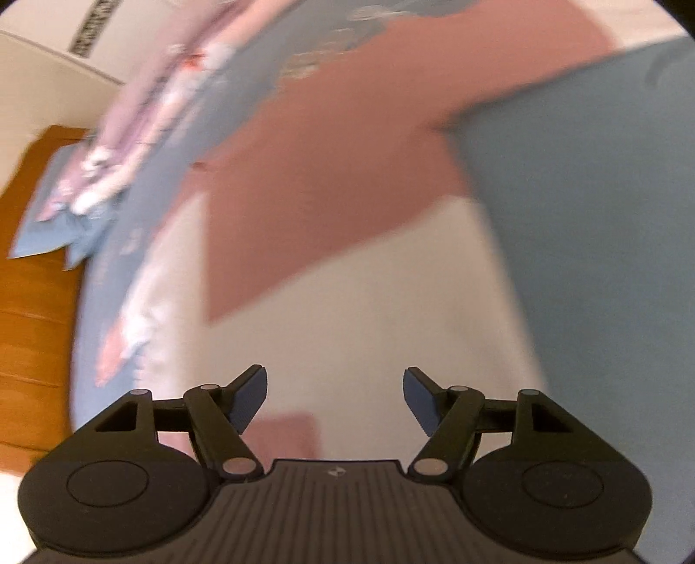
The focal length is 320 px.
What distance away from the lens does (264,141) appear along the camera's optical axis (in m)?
0.345

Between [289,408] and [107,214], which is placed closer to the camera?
[289,408]

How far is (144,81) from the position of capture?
60.6cm

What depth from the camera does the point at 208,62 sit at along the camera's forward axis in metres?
0.596

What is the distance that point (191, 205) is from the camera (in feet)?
1.366

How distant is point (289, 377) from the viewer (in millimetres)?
239

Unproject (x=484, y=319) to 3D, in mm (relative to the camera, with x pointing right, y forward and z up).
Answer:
(81, 163, -12)

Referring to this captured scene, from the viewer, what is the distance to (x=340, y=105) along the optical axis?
273 mm

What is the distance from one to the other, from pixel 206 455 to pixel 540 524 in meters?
0.068

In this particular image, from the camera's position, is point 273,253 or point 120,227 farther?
point 120,227

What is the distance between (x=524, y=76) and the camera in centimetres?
16.3

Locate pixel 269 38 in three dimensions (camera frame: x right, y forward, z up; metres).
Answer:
(-0.134, 0.498, 0.530)

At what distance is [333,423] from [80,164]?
3.804 ft

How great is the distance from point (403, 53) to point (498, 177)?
0.166 metres

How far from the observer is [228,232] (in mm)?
338

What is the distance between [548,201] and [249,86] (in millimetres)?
513

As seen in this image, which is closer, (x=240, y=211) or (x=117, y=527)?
(x=117, y=527)
